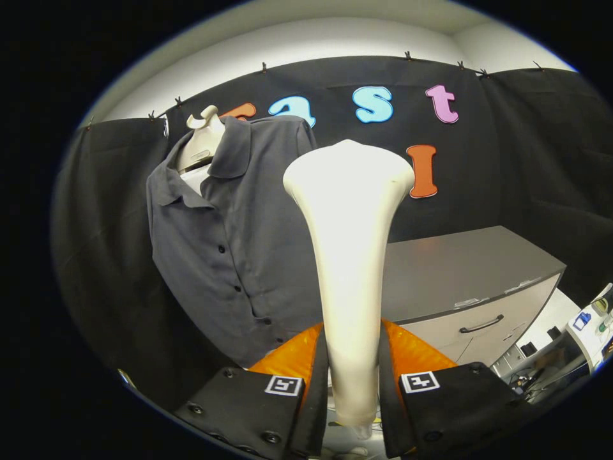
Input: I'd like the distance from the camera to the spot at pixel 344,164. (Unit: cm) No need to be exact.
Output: 12 centimetres
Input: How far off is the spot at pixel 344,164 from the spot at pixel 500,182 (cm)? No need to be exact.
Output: 143 centimetres
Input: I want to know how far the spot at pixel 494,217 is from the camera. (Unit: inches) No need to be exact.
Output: 38 inches
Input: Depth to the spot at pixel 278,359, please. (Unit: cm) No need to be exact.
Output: 9 centimetres
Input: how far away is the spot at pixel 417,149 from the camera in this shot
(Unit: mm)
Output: 909 millimetres
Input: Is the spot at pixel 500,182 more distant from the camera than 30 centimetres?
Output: yes
